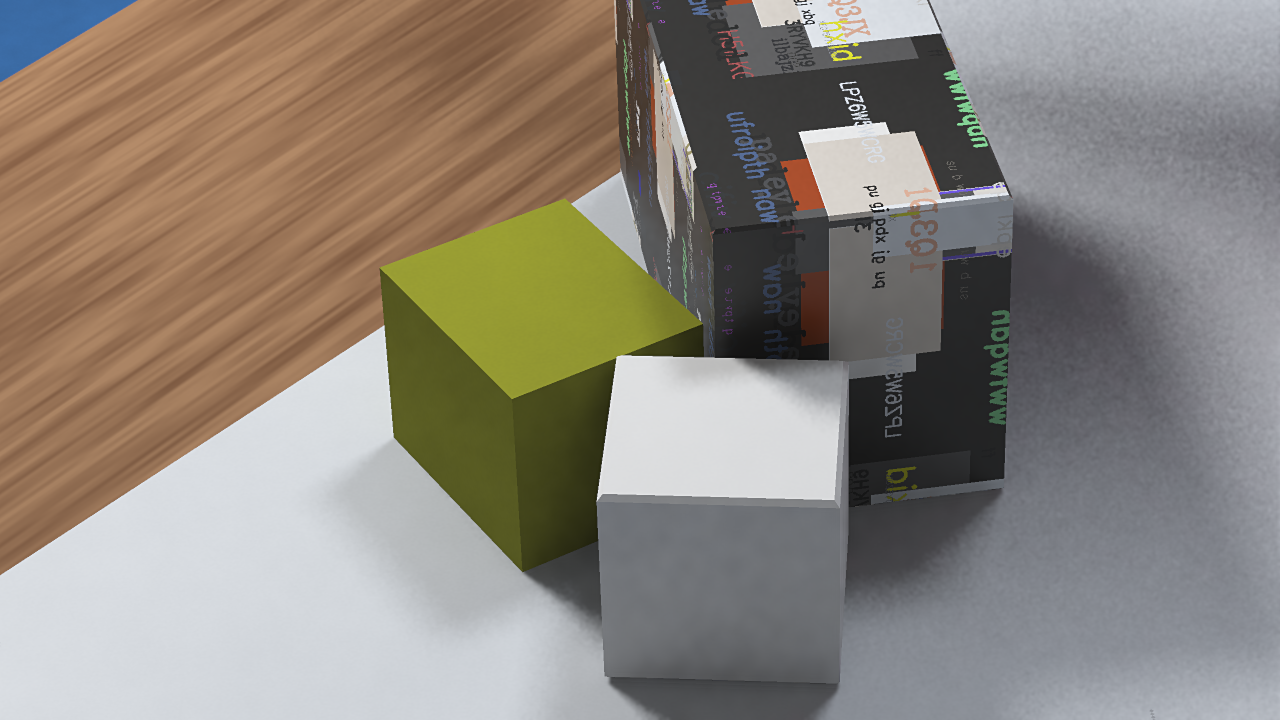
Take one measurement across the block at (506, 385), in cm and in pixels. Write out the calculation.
Real size: about 6.6 cm
Edges: (424, 468), (632, 260)
Size in the image = sqrt((632 - 424)^2 + (468 - 260)^2) = 294 px
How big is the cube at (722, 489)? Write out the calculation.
Real size: about 6.6 cm
Edges: (718, 679), (726, 358)
Size in the image = sqrt((726 - 718)^2 + (679 - 358)^2) = 321 px
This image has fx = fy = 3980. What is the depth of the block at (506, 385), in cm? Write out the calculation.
Depth = focal length * real size / size in the image = 3980 * 6.6 / 294 = 89.3 cm
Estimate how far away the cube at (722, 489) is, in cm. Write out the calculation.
Depth = focal length * real size / size in the image = 3980 * 6.6 / 321 = 81.8 cm
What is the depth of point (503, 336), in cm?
83.2
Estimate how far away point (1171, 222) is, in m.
0.939
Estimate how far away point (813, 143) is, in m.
0.832
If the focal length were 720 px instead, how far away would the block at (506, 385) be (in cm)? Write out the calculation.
Depth = focal length * real size / size in the image = 720 * 6.6 / 294 = 16.2 cm
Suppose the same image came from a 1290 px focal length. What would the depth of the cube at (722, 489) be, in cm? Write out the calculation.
Depth = focal length * real size / size in the image = 1290 * 6.6 / 321 = 26.5 cm
